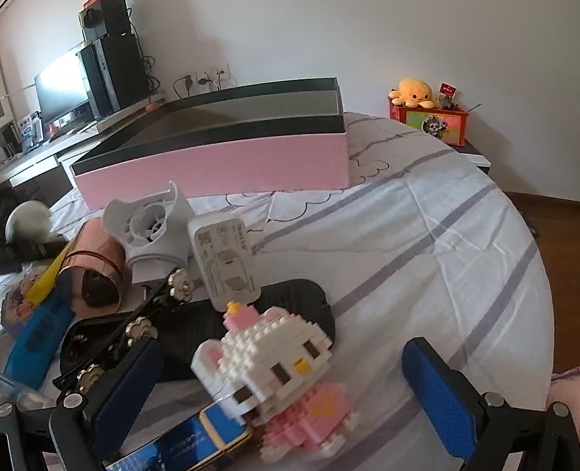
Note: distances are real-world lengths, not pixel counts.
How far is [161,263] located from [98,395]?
92 mm

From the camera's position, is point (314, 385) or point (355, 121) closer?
point (314, 385)

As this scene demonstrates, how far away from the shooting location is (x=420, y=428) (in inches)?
3.12

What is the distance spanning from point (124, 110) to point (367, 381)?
4.238 feet

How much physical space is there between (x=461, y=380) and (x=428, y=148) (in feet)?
0.843

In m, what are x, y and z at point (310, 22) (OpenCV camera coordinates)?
(0.099, -0.949, 1.009)

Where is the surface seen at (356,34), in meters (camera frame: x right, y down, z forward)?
(0.297, -0.898, 1.018)

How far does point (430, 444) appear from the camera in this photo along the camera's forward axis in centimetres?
7.3

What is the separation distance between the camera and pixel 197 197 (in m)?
0.241

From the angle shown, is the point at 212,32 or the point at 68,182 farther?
the point at 68,182

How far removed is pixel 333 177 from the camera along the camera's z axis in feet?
0.711

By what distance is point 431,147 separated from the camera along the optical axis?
0.271 metres

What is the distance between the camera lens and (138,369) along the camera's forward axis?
8.1 cm

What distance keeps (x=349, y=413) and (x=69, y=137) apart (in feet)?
4.309

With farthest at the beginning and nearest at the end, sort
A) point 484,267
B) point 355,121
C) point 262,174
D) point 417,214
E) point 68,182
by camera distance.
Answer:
point 68,182, point 355,121, point 262,174, point 417,214, point 484,267

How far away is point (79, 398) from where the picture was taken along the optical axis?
57 millimetres

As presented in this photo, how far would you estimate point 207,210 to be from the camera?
0.220 m

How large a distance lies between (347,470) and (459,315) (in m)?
0.086

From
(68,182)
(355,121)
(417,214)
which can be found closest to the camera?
(417,214)

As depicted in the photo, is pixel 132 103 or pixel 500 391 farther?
pixel 132 103

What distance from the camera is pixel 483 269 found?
135 millimetres

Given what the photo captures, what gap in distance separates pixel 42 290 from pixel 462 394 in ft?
0.713

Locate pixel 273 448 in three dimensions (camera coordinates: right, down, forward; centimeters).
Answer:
(-0.5, 6.4, 6.9)
